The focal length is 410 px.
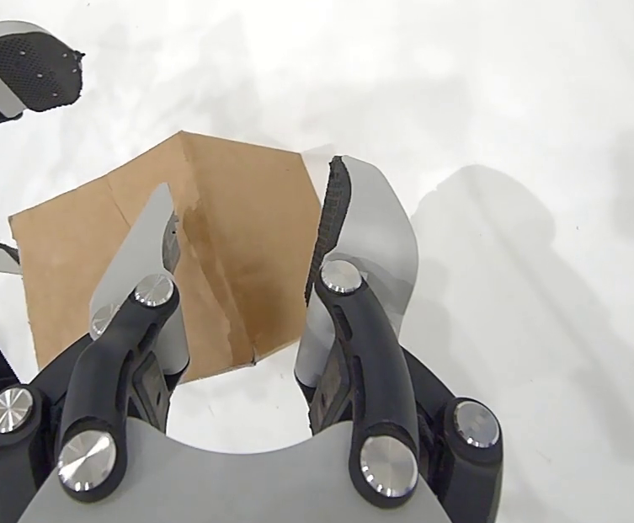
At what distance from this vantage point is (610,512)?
0.151 metres

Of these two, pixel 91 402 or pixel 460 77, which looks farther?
pixel 460 77

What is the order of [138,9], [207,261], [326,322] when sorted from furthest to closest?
[138,9] → [207,261] → [326,322]

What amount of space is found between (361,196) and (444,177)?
68 mm

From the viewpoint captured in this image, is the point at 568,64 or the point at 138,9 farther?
the point at 138,9

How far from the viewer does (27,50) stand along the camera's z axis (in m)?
0.153

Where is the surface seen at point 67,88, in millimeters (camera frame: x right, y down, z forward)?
(-137, -91, 188)

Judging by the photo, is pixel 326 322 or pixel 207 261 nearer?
pixel 326 322

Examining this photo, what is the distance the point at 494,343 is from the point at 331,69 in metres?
0.134

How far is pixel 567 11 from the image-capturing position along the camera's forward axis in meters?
0.130

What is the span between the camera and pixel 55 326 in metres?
0.141

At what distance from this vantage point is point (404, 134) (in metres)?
0.167

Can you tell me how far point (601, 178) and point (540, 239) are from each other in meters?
0.027

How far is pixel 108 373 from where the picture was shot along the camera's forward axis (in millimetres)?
69

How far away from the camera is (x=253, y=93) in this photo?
20.5 centimetres

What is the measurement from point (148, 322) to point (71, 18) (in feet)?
1.189

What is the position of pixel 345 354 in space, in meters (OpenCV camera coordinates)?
(0.004, 0.018, 0.082)

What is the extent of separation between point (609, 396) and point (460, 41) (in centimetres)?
13.4

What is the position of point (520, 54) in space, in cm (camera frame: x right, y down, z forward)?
(7.4, -7.3, 14.0)

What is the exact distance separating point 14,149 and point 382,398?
18.78 inches

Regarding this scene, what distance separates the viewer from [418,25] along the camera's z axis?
0.156 meters

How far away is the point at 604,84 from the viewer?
130 mm

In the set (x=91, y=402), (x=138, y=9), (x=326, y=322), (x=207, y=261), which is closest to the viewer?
(x=91, y=402)
